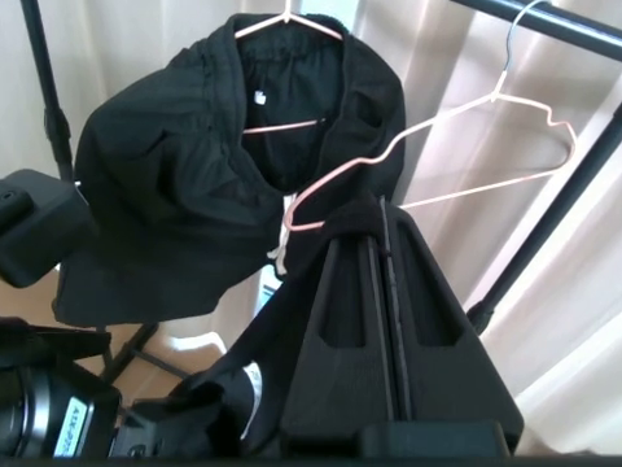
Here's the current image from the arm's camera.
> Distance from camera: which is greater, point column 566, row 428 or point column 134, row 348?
point column 134, row 348
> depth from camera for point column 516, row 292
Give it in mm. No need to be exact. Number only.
865
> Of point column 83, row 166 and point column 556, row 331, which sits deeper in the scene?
point column 556, row 331
